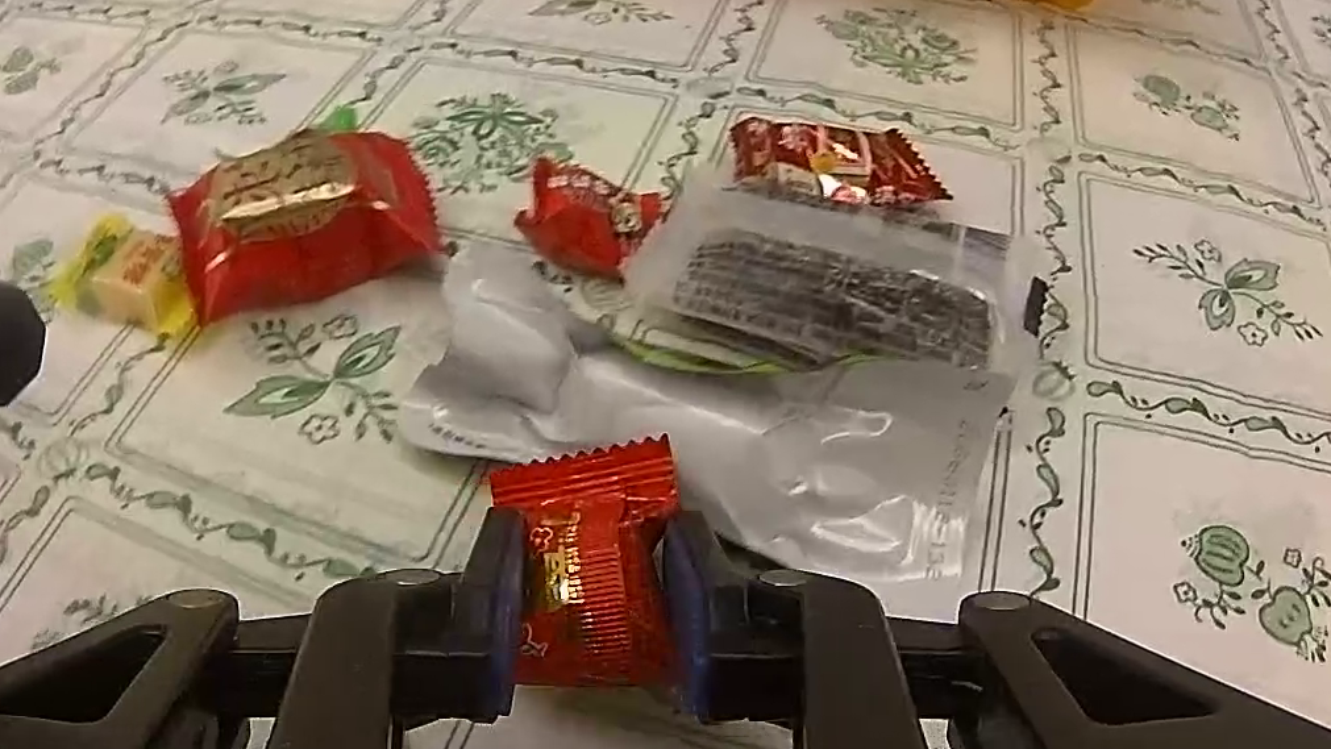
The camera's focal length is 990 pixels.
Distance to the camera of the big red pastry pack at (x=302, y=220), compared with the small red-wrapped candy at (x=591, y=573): farther.
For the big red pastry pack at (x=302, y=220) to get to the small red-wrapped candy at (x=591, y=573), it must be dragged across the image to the right.
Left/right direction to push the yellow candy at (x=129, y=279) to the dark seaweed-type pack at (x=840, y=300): right.
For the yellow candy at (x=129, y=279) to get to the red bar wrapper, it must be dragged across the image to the right.
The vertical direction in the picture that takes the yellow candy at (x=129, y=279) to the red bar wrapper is up.
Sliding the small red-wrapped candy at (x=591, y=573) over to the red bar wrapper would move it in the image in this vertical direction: up.
